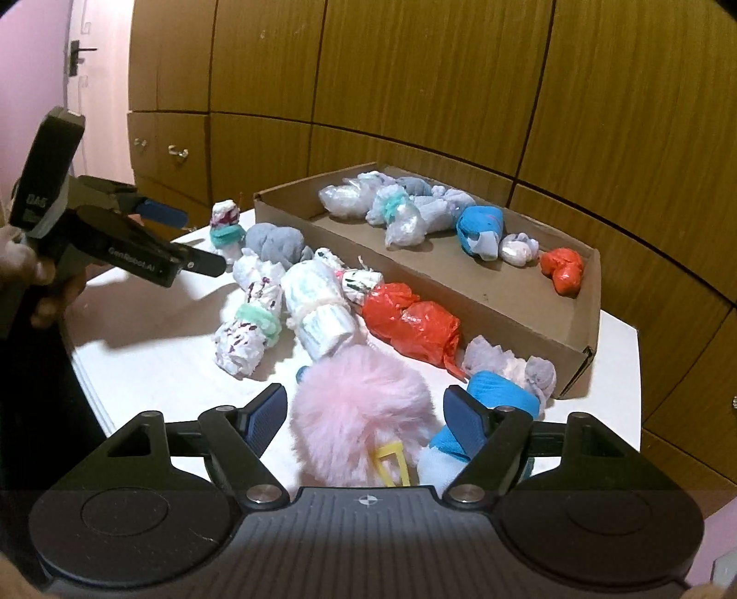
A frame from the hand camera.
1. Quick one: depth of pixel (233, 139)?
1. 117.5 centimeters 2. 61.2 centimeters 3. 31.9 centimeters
2
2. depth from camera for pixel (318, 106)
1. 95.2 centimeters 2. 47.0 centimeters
2
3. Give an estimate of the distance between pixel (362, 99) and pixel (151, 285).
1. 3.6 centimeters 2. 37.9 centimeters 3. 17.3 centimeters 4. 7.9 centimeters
2
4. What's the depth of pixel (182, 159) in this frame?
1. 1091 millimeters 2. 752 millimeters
2
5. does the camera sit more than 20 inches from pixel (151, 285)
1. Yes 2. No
2
